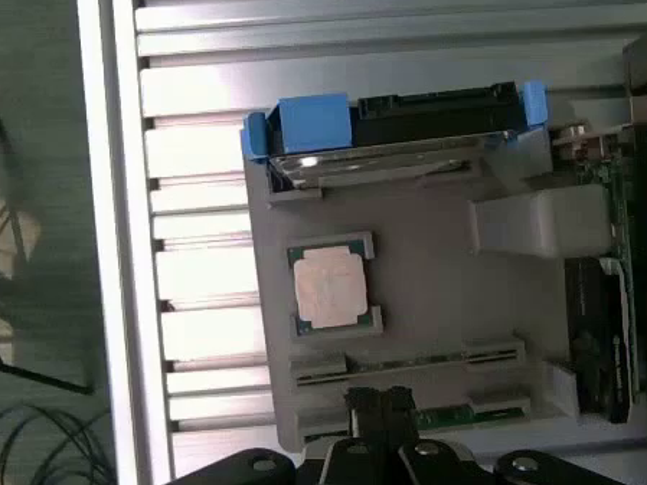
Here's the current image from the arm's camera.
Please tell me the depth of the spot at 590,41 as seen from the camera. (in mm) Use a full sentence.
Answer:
Looking through the camera, the spot at 590,41 is about 363 millimeters away.
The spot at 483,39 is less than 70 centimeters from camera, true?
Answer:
yes
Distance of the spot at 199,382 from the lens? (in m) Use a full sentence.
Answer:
The spot at 199,382 has a depth from the camera of 0.372 meters.
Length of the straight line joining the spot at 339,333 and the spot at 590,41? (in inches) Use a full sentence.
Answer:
The 3D distance between the spot at 339,333 and the spot at 590,41 comes to 9.9 inches.
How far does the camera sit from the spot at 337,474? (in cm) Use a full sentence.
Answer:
The depth of the spot at 337,474 is 9.6 centimeters.
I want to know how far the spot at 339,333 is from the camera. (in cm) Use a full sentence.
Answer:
The estimated depth of the spot at 339,333 from the camera is 34.8 centimeters.
